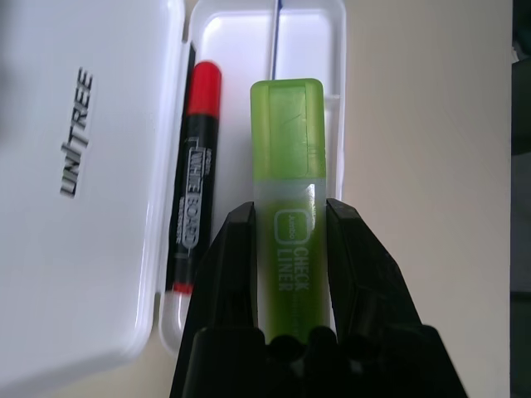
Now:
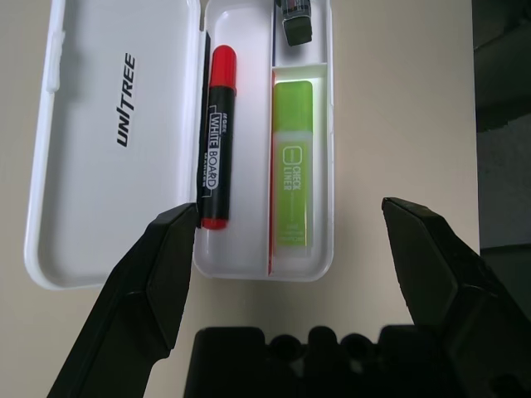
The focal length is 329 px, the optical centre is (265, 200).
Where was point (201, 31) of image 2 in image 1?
[184, 42]
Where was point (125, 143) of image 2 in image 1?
[73, 193]
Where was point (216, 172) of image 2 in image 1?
[195, 225]
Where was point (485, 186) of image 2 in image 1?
hidden
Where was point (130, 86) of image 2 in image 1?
[84, 115]
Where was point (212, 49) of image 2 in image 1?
[195, 64]
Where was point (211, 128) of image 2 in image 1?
[191, 168]
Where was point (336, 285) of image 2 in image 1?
hidden
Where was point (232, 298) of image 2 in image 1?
hidden
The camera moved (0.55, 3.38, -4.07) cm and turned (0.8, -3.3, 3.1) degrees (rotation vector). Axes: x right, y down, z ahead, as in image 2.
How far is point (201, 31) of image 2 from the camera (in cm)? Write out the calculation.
In image 1: (184, 42)
Lens distortion: small
Without the rotation = (184, 42) rotated by (-0.8, 3.3, -3.1) degrees = (196, 54)
Parallax in y = 54 - 31 = 23 px
Pixels from centre = 54 - 200 = -146 px
Depth = (focal length × move down - pixels from centre × move ahead) / parallax = (329 × 3.38 - (-146) × (-4.07)) / 23 = (1112.02 - 594.22) / 23 = 517.8 / 23 = 22.5 cm
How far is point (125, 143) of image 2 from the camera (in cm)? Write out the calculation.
In image 1: (73, 193)
Lens distortion: small
Without the rotation = (73, 193) rotated by (-0.8, 3.3, -3.1) degrees = (98, 207)
Parallax in y = 207 - 143 = 64 px
Pixels from centre = 207 - 200 = 7 px
Depth = (focal length × move down - pixels from centre × move ahead) / parallax = (329 × 3.38 - 7 × (-4.07)) / 64 = (1112.02 - (-28.49)) / 64 = 1140.51 / 64 = 17.8 cm
